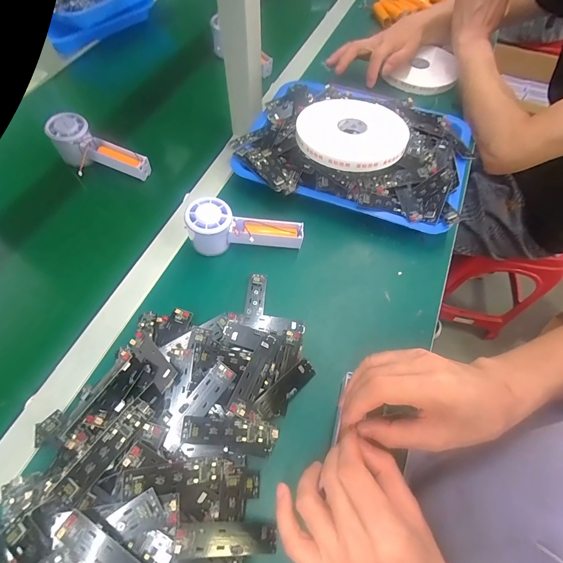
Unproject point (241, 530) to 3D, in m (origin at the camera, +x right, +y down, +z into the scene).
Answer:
(-0.035, 0.223, 0.289)

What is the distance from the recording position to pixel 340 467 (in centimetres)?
24.5

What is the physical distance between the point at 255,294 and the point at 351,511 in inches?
9.76

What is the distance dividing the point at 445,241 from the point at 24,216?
249.1 cm

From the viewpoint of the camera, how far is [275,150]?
0.48 meters

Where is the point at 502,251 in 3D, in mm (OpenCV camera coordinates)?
(541, -73, 791)

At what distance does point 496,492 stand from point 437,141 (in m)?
0.47

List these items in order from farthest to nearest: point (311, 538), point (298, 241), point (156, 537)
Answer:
point (298, 241), point (156, 537), point (311, 538)

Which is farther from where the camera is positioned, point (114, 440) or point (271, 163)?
point (271, 163)

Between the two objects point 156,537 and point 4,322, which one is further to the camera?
point 4,322

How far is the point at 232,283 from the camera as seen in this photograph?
451 millimetres

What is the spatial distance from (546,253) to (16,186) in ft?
8.90

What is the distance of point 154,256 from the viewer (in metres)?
0.46

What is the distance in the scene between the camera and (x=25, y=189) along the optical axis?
2.03 m

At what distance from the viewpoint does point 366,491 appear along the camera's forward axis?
0.23 meters

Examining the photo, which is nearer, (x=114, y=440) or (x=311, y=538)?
(x=311, y=538)

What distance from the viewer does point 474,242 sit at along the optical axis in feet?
2.53

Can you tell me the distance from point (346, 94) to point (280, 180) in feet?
0.81

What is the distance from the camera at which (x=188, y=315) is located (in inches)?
14.57

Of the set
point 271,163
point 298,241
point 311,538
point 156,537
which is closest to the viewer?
point 311,538

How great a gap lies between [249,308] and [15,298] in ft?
7.67

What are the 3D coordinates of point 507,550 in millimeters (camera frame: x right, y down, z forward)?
(173, 206, 247)

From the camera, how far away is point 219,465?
0.30 m
